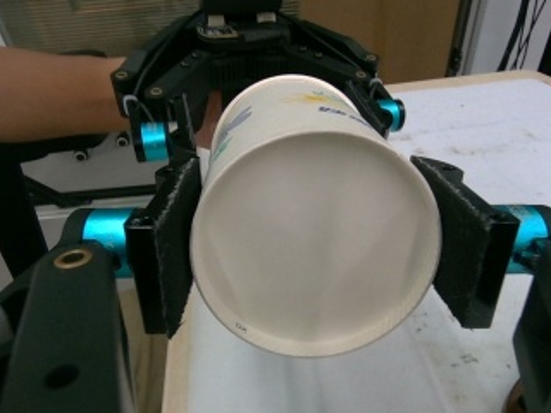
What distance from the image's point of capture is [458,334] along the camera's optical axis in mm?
228

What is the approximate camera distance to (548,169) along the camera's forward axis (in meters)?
0.369

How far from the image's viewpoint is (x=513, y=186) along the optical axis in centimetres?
34.8

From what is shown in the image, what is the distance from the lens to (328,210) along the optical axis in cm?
7.5

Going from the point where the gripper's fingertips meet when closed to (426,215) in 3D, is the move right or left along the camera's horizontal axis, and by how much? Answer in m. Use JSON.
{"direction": "right", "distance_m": 0.022}

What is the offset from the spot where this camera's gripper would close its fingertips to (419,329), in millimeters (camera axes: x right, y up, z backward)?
(81, -70, -121)

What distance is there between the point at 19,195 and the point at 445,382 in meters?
0.473

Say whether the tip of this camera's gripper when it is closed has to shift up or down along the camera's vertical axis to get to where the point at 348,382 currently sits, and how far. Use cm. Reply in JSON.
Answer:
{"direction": "down", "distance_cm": 9.2}

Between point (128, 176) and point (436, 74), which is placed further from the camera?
point (436, 74)

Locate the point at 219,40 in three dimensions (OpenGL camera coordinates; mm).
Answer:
(-27, 81, -183)

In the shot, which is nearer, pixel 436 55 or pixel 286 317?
pixel 286 317

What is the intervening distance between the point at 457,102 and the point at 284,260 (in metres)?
0.530

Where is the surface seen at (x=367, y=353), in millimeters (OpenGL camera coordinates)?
(55, -88, -222)

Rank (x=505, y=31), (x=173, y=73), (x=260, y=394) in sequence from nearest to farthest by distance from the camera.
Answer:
(x=173, y=73) → (x=260, y=394) → (x=505, y=31)

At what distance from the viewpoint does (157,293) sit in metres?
0.073

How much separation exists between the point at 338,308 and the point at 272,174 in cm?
3.4

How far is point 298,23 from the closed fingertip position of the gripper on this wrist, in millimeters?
137

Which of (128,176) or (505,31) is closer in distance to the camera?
(128,176)

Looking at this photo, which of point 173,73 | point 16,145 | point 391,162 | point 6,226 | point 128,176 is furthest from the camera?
point 128,176

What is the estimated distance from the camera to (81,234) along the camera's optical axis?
0.071 meters

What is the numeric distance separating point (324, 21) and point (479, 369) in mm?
1880

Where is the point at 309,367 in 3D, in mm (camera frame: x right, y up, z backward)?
(20, -94, -218)

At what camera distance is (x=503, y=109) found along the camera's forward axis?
49.1 cm

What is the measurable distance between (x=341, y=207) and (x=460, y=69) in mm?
2319

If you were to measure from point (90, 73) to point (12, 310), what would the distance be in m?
0.298

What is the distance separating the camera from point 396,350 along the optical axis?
223 millimetres

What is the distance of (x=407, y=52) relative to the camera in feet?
6.327
